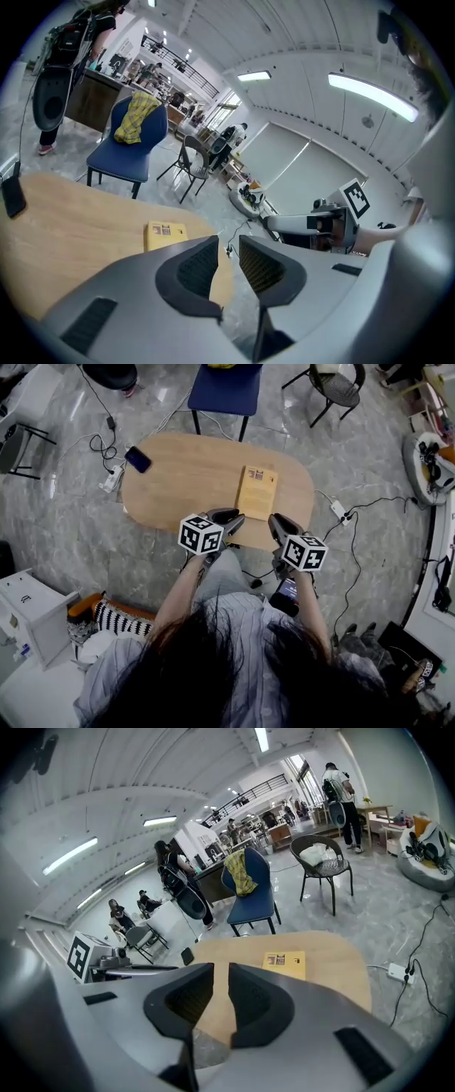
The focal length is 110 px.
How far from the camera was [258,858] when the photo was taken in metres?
0.858

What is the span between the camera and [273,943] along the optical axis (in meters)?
0.495

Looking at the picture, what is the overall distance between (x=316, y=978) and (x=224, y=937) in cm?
52.6

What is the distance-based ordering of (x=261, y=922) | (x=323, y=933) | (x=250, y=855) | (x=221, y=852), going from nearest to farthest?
(x=323, y=933), (x=250, y=855), (x=261, y=922), (x=221, y=852)

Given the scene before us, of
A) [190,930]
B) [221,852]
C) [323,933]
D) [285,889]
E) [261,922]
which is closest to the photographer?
[323,933]

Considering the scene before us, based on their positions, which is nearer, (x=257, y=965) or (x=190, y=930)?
(x=257, y=965)

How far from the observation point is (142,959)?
216.1 cm

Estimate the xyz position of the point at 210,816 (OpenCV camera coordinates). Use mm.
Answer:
(-716, -4178, 4095)

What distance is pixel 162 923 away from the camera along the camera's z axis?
2.465 meters

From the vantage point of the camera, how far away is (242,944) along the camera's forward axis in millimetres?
585

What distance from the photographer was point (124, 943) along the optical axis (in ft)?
11.418

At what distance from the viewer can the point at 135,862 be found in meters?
3.750

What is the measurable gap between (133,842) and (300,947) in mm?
4601

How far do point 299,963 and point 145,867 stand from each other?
6.014 meters

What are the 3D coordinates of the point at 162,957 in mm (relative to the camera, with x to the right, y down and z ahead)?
(-1203, 881, 1817)

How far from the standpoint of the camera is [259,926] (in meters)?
1.248

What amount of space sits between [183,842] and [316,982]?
528.8 centimetres

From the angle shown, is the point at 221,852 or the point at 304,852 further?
the point at 221,852

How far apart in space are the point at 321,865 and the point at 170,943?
2.634m

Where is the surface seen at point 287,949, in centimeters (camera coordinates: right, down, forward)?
(25.5, 16.7, 42.8)

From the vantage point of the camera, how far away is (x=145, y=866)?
4.287 meters

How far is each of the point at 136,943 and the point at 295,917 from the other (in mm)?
2349

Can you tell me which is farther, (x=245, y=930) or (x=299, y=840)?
(x=245, y=930)
